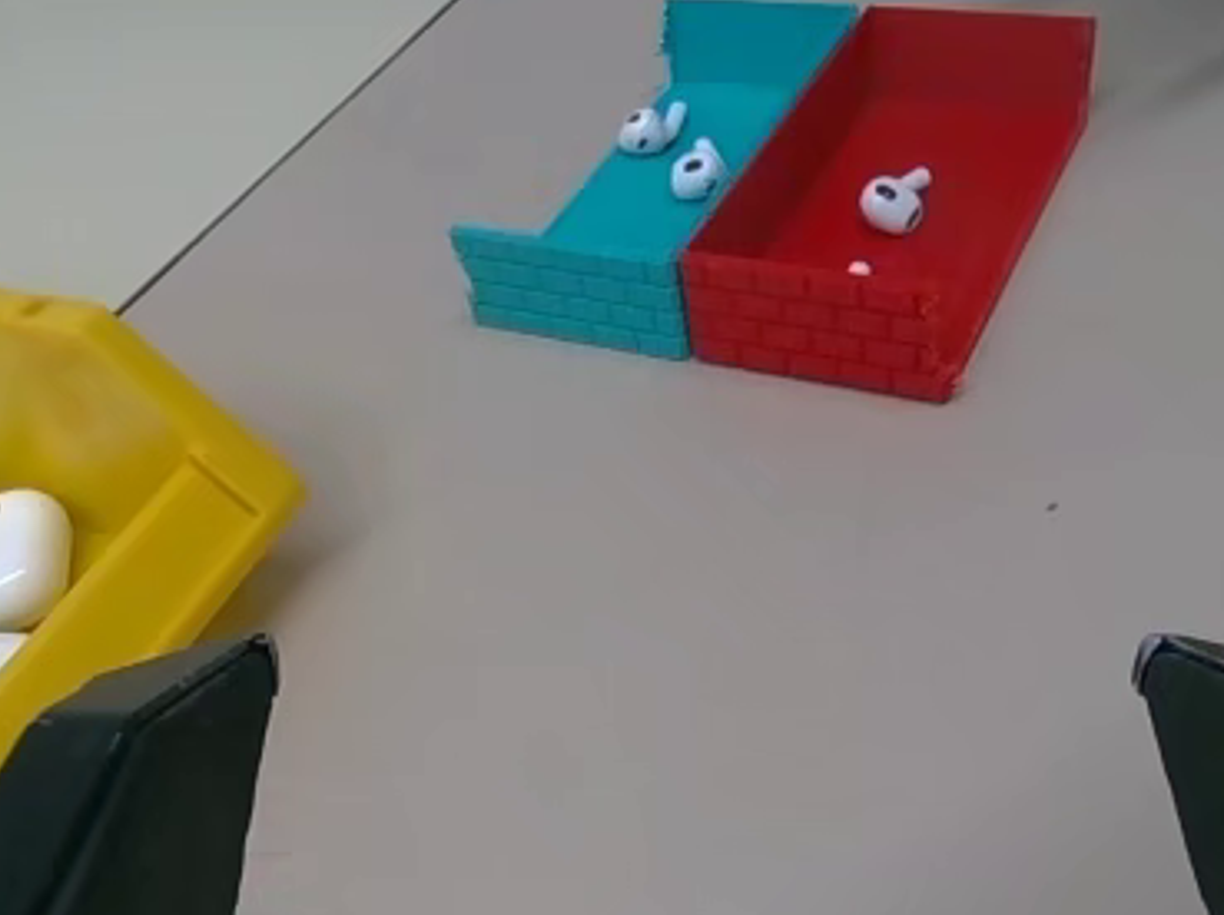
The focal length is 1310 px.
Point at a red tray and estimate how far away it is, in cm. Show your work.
Location: (970, 97)
Opposite edges: (777, 131), (1019, 249)
Size in the image = √((1019 − 777)² + (249 − 131)²) = 269 px
True size ≈ 7.9 cm
Depth = focal length × true size / size in the image = 1310 × 7.9 / 269 = 38.5 cm
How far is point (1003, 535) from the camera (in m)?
0.29
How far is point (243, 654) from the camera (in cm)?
9.5
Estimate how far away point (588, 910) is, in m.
0.25
